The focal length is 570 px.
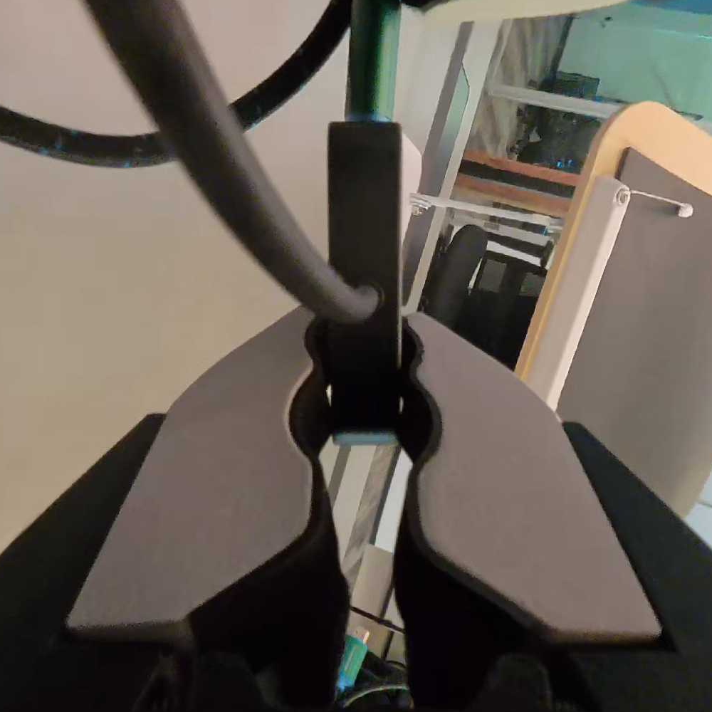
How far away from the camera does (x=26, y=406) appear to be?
0.198 meters

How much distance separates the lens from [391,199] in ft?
0.325

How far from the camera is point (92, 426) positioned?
0.763ft

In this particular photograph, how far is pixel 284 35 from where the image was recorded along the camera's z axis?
0.274 m

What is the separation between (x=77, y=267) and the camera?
0.655 ft

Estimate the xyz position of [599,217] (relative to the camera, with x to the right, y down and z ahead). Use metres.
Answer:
(0.167, -0.095, 0.388)

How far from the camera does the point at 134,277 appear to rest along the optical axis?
22.9cm

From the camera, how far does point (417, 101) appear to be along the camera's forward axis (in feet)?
1.621

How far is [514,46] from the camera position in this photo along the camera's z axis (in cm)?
441.2

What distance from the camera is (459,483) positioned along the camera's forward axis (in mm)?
81
